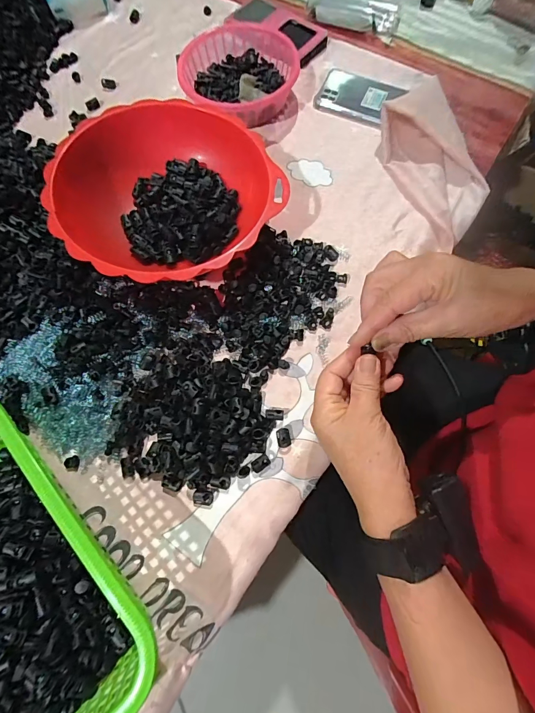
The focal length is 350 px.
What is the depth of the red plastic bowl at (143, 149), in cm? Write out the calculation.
Endpoints: (40, 194), (290, 194)
Actual span ≈ 30.1 cm
Apparent span = 290 - 40 = 250 px
Depth = focal length × actual span / apparent span = 350 × 30.1 / 250 = 42.1 cm
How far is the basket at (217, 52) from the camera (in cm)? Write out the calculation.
Endpoints: (184, 47), (289, 95)
Actual span ≈ 17.1 cm
Apparent span = √((289 - 184)² + (95 - 47)²) = 115 px
Depth = focal length × actual span / apparent span = 350 × 17.1 / 115 = 52.0 cm
